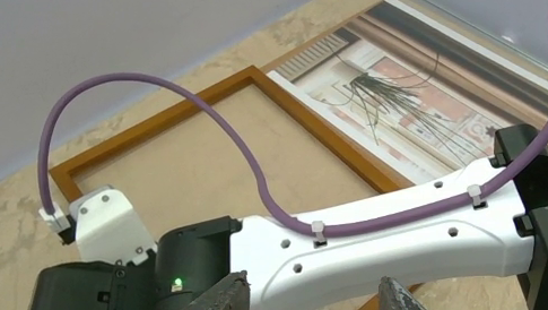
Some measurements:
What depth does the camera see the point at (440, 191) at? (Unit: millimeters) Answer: Roughly 284 mm
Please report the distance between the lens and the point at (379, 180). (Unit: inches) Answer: Roughly 25.0 in
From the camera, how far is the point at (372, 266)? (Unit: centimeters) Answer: Roughly 27.8 cm
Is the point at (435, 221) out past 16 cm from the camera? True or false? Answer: True
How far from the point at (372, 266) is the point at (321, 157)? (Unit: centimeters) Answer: Roughly 41.0 cm
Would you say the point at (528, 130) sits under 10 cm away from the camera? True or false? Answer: False
